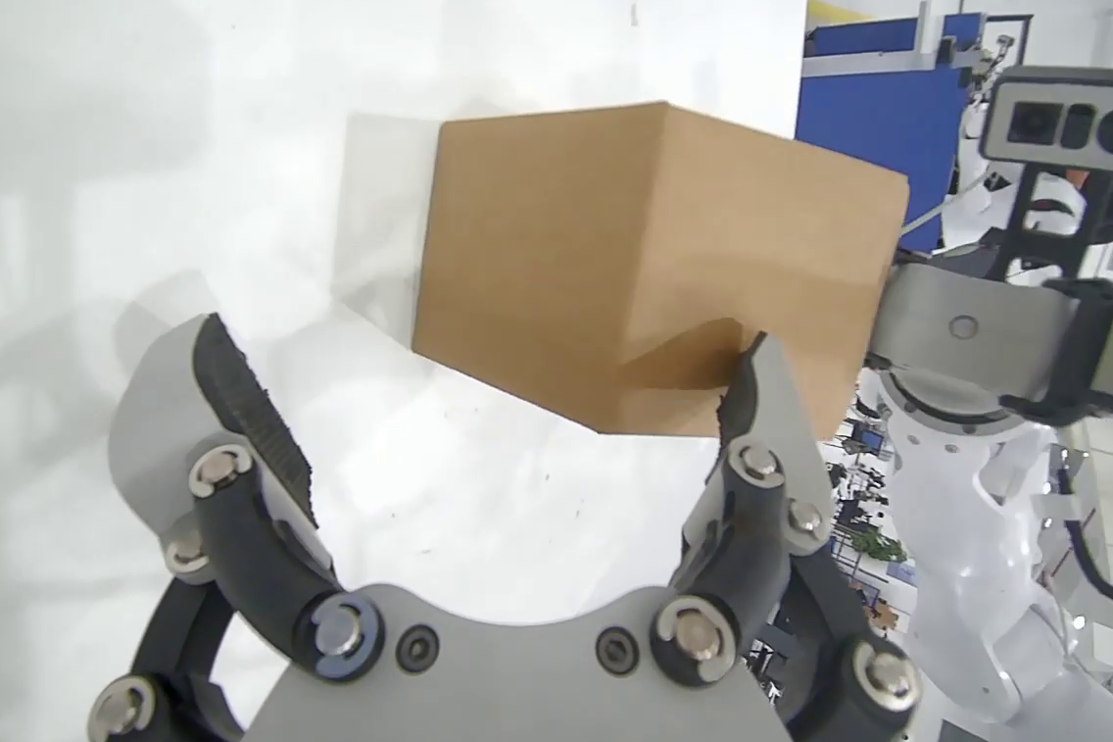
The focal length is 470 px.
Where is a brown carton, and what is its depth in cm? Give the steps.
Pixel: (604, 259)
Edge pixels: (598, 429), (690, 112)
Size in the image = √((690 - 598)² + (429 - 112)²) = 330 px
Actual size ≈ 8.1 cm
Depth = focal length · actual size / size in the image = 470 · 8.1 / 330 = 11.5 cm
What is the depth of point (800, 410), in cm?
9.9
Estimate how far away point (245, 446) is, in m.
0.078
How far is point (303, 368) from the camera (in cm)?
14.1
